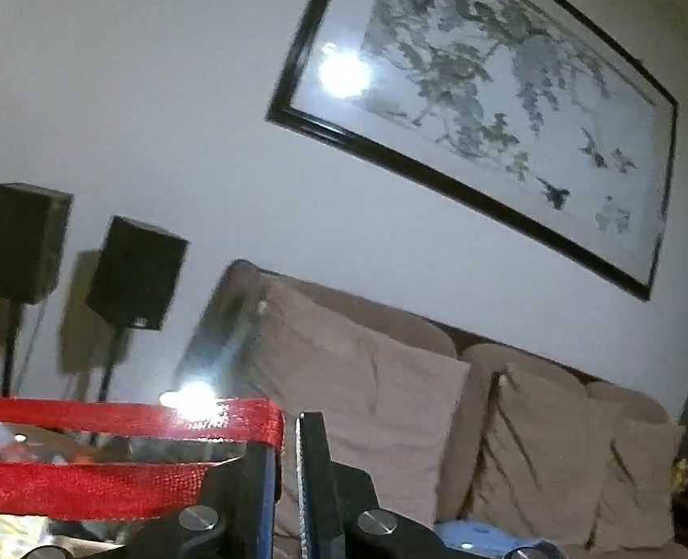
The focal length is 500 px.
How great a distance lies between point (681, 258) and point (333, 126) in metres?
1.778

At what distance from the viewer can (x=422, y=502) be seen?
41.44 inches

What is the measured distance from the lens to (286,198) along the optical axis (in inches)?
50.84

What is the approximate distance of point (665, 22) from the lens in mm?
1875

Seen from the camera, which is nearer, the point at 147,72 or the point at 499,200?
the point at 147,72

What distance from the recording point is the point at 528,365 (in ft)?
4.626

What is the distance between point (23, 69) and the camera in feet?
3.298

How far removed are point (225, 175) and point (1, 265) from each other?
0.613m

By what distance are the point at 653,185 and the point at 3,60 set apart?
7.875ft

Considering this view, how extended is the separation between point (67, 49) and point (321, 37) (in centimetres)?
69.8

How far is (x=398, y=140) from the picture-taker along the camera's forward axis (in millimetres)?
1391

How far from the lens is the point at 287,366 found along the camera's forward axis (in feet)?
3.351

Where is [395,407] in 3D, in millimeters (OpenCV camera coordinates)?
(121, 288, 1097)

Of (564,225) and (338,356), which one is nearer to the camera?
(338,356)

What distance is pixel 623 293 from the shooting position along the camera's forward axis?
1794 mm

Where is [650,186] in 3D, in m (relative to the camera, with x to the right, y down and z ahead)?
(1.338, -0.402, 1.826)

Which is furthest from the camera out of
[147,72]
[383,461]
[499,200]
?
[499,200]

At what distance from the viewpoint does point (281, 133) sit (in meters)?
1.272

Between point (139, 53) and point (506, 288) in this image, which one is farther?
point (506, 288)

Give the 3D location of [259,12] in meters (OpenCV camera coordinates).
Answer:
(-0.215, -0.742, 1.218)

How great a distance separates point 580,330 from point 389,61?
1.165 metres

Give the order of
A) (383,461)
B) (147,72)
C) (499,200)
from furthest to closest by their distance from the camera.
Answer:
(499,200), (147,72), (383,461)

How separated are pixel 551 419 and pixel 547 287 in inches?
20.00
